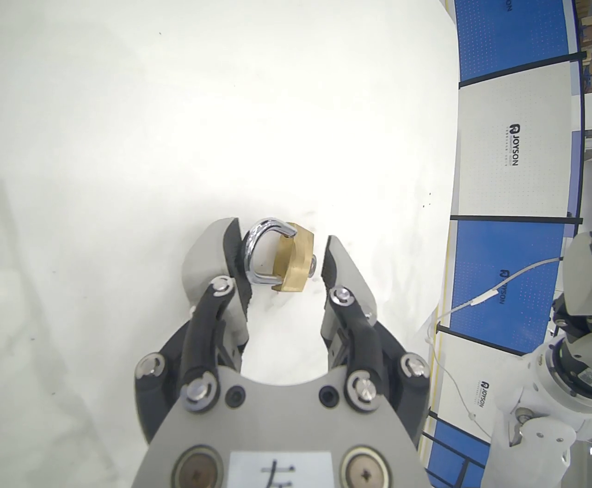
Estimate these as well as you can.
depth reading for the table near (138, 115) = 9.6 centimeters
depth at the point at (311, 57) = 15.6 centimeters
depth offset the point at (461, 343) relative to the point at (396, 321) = 211.6 centimeters
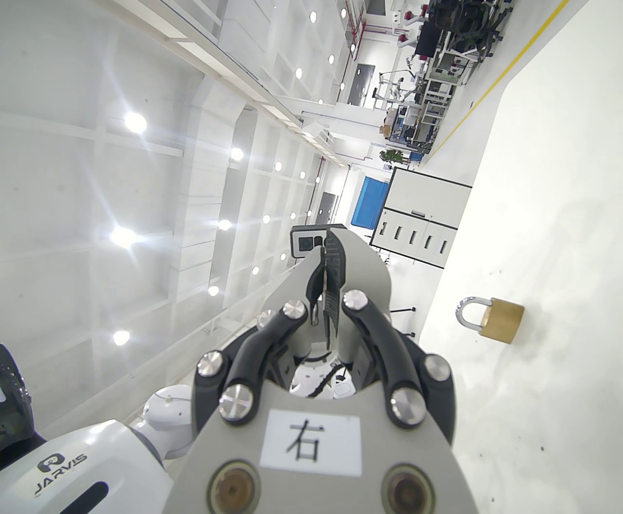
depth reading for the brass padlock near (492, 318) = 24.0 centimeters
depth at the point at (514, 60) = 229.4 centimeters
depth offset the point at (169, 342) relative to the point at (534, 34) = 202.6 centimeters
